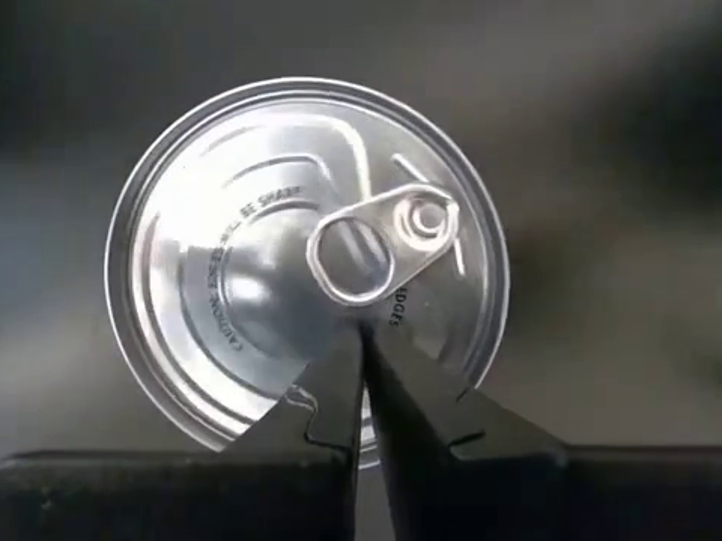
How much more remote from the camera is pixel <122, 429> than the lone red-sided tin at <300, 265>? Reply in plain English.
Around 2.2 cm, I think.
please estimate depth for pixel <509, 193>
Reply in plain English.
Roughly 12.4 cm from the viewpoint.
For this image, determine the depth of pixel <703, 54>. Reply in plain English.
Roughly 12.2 cm.
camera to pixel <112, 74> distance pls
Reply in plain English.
Close to 11.7 cm.
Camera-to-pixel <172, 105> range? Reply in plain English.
It's roughly 11.9 cm from the lens.
